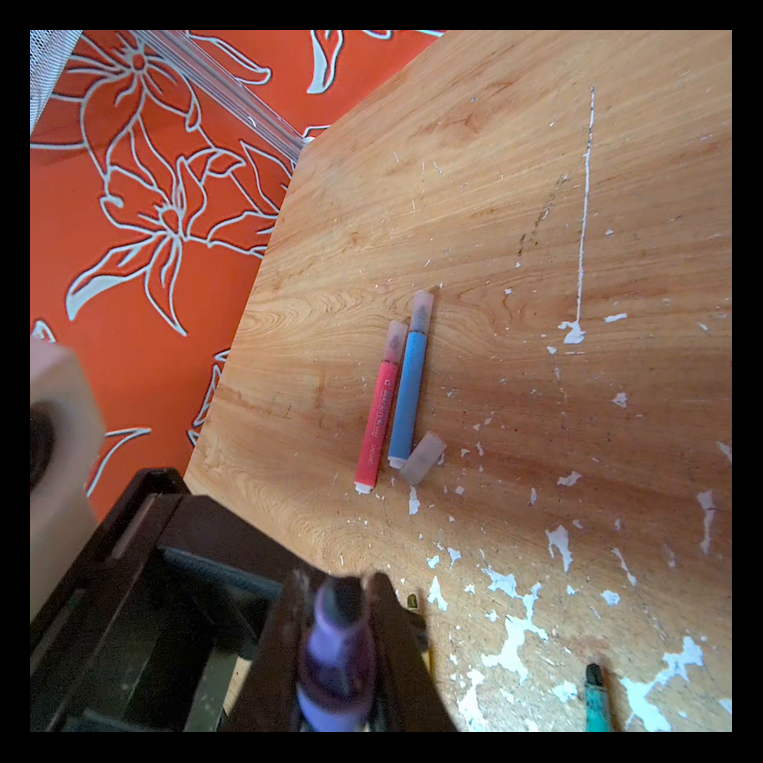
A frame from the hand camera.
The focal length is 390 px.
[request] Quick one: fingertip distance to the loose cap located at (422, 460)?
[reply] Approx. 18.7 cm.
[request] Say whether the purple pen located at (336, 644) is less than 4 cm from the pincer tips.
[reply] Yes.
